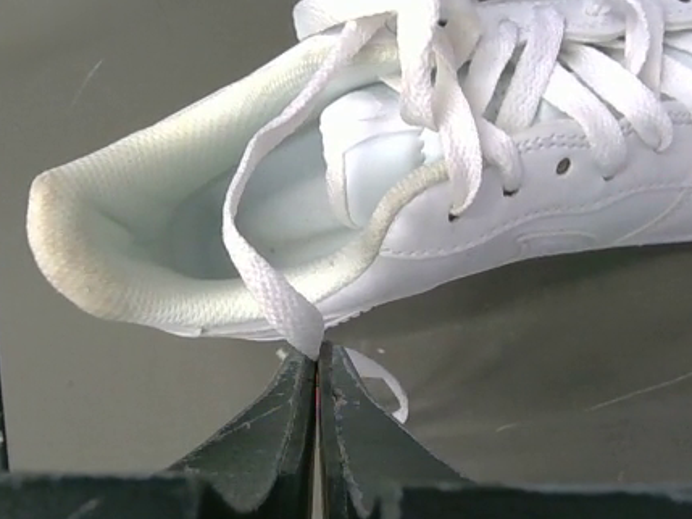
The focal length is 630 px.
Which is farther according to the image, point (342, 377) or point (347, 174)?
point (347, 174)

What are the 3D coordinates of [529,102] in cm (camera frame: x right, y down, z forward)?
(4.3, -3.7, 14.8)

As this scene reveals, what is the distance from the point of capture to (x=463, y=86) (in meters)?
0.145

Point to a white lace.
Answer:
(276,298)

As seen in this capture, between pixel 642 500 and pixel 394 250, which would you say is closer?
pixel 642 500

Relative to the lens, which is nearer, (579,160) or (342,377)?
(342,377)

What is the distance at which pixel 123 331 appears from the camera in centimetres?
28.6

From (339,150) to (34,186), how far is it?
8.4 cm

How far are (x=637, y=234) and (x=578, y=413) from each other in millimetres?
78

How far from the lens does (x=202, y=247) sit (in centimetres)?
22.1

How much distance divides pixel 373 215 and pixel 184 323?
65mm

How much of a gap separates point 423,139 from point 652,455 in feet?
0.497

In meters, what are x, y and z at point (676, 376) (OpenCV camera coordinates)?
(0.115, 0.041, 0.220)

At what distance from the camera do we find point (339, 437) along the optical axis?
0.090 metres

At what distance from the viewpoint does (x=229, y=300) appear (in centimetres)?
17.5

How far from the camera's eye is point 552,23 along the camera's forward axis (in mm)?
151

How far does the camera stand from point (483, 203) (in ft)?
0.470

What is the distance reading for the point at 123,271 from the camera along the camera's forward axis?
0.170 meters
